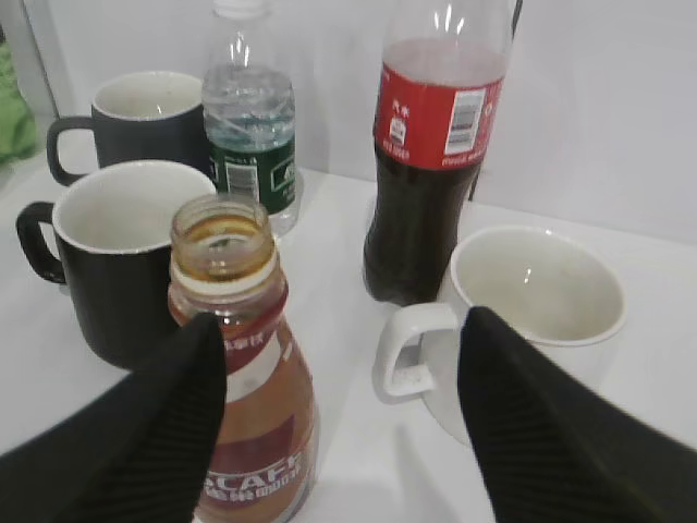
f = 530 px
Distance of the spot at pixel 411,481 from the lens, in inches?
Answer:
9 in
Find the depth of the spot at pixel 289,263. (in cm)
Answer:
35 cm
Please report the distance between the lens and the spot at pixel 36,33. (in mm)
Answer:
451 mm
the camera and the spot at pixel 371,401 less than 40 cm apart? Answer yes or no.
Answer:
yes
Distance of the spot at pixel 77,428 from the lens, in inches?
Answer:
3 in
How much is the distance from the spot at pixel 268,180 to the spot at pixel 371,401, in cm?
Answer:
15 cm
